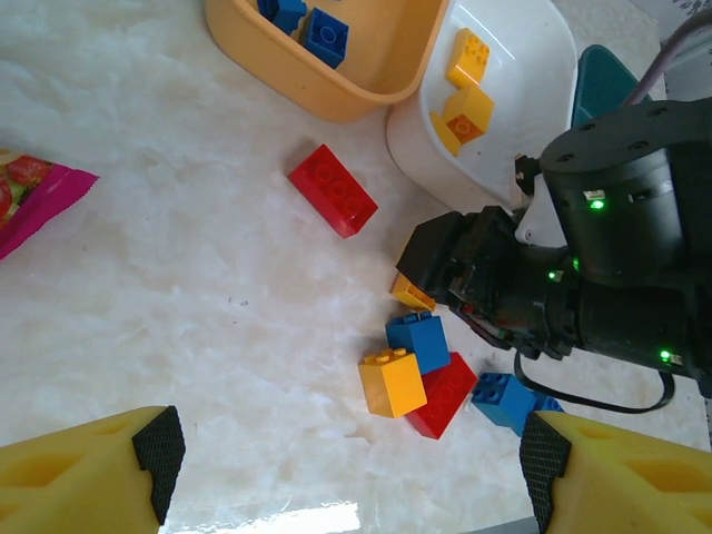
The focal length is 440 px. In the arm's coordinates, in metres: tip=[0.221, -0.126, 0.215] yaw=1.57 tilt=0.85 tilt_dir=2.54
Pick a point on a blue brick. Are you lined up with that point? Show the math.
Blue brick: pixel (419, 339)
Spot straight below the gripper: (169, 386)
Offset right in the image ≈ 0.168 m
Offset up in the image ≈ 0.032 m
Image right, in the arm's axes = (cos(yaw), sin(yaw)) = (cos(1.57), sin(1.57)) = (0.001, 1.000)
Image up, in the arm's axes = (-sin(yaw), cos(yaw)) = (-1.000, 0.001)
Move = offset right × image right + offset up × image up = 0.168 × (0.001, 1.000) + 0.032 × (-1.000, 0.001) = (-0.032, 0.168) m
Goal = tip + move = (0.221, -0.126) + (-0.032, 0.168) = (0.189, 0.042) m
Length of the move = √((-0.032)² + 0.168²) = 0.171 m
Lined up (within 0.02 m)? 0.171 ≥ 0.02, so no
